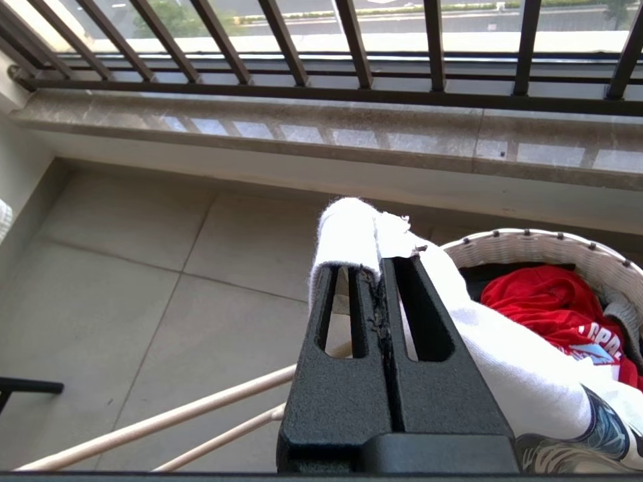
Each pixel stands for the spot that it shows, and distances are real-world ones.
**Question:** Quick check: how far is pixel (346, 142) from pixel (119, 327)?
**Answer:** Approximately 78 cm

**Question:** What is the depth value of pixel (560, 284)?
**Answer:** Approximately 56 cm

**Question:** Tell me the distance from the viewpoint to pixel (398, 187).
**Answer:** Approximately 91 cm

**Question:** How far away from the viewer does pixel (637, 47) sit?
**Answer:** Approximately 54 cm

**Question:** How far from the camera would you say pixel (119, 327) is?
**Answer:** Approximately 115 cm

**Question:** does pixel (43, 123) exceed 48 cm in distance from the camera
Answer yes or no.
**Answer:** Yes

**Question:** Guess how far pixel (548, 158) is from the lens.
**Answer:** Approximately 67 cm

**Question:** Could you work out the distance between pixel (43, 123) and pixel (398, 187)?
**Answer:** Approximately 98 cm

